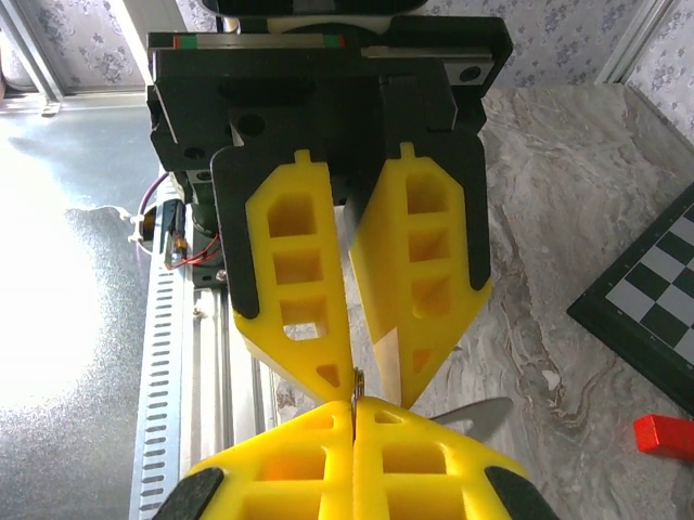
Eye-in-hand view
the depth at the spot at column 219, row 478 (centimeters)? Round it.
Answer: 6 centimeters
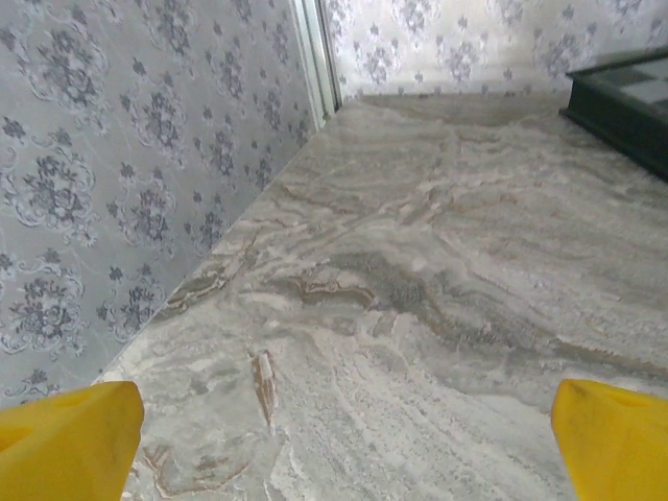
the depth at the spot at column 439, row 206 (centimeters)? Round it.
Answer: 35 centimeters
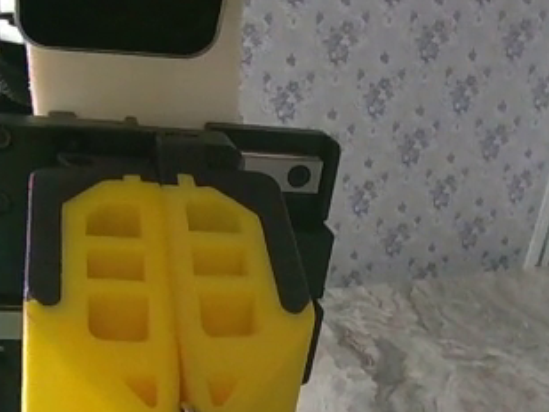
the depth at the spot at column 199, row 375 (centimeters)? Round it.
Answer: 11 centimeters
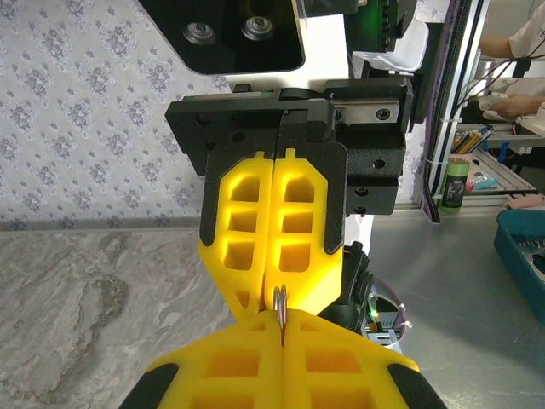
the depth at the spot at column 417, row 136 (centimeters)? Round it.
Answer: 68 centimeters
